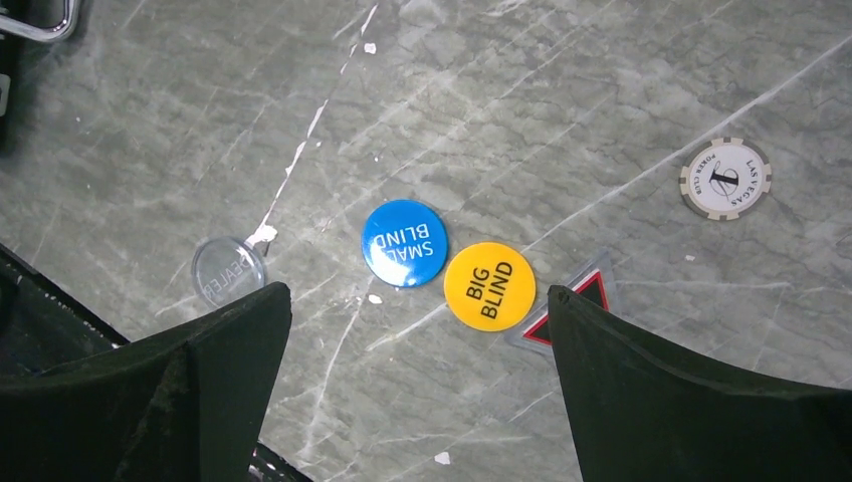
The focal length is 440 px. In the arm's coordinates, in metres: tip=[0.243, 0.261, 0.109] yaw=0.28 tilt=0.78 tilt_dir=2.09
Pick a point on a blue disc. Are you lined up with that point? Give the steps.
Blue disc: pixel (404, 242)
Going straight down, the gripper lands at: (464, 253)
Gap right in the picture ≈ -0.034 m
Gap up in the picture ≈ 0.006 m
Picture right, in the arm's axes = (cos(yaw), sin(yaw)) = (cos(0.28), sin(0.28)) = (0.961, 0.276)
Picture up, in the arm's axes = (-sin(yaw), cos(yaw)) = (-0.276, 0.961)
Move = gap right × picture right + gap up × picture up = -0.034 × (0.961, 0.276) + 0.006 × (-0.276, 0.961) = (-0.034, -0.004) m
New position = tip + move = (0.243, 0.261) + (-0.034, -0.004) = (0.209, 0.257) m
Length of the move = √((-0.034)² + (-0.004)²) = 0.034 m
Lined up (within 0.02 m)? 0.034 ≥ 0.02, so no
